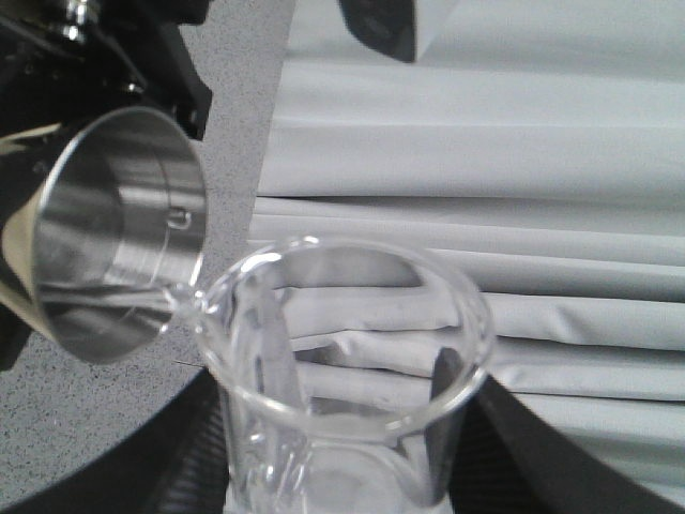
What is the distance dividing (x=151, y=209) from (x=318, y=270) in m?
0.038

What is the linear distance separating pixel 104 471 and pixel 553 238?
0.526 metres

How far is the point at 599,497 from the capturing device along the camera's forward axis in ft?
0.207

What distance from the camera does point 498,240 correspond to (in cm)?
54.0

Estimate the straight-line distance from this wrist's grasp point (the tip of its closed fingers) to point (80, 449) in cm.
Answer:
32.8

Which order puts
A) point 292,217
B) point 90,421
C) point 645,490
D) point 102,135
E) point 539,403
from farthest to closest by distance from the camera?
point 292,217 > point 539,403 > point 90,421 > point 102,135 > point 645,490

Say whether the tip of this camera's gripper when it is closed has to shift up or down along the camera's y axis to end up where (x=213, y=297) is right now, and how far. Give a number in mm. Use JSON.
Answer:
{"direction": "up", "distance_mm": 23}

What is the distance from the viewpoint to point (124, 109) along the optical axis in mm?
82

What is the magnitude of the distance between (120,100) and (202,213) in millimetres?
38

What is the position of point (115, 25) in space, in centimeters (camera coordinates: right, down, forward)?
(-4.7, -4.5, 10.8)

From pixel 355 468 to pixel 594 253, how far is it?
51.2 cm

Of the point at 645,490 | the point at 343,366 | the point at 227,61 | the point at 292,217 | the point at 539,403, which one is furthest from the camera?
the point at 292,217

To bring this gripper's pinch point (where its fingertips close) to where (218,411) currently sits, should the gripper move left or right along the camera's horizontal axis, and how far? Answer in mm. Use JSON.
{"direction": "left", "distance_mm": 23}

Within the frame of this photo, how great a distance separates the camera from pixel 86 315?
9.5cm

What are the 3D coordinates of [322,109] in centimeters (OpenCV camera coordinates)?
(-3.0, -16.9, 65.5)

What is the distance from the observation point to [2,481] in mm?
301

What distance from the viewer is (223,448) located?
3.65 inches

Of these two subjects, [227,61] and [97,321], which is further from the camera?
[227,61]

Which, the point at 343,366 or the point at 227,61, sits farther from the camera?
the point at 227,61

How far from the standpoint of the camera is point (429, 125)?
61.9 cm

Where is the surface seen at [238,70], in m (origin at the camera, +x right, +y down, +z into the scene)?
(-0.113, -0.182, 0.547)

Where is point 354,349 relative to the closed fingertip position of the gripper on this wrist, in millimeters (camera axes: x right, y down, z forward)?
(1, -8, 0)

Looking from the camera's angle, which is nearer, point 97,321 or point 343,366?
point 97,321

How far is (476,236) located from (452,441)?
1.500ft

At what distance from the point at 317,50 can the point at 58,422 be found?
52.5 centimetres

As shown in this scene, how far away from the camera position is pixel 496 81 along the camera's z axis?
25.53 inches

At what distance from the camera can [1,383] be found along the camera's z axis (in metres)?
0.295
